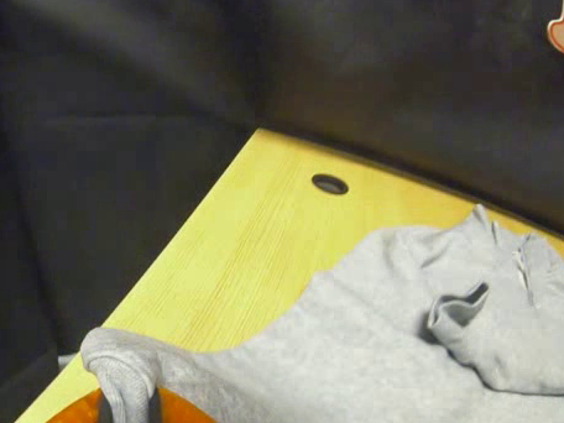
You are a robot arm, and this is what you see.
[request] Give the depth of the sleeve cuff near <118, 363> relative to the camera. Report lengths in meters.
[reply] 0.134 m.
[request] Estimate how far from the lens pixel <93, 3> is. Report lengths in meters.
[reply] I'd say 0.444 m.
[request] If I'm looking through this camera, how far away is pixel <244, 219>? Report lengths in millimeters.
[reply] Around 454 mm.
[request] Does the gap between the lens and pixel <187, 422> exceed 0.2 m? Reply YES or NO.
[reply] NO
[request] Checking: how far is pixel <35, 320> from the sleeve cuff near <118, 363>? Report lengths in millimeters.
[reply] The distance is about 796 mm.
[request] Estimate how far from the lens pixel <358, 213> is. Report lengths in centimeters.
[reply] Close to 52.4 cm.
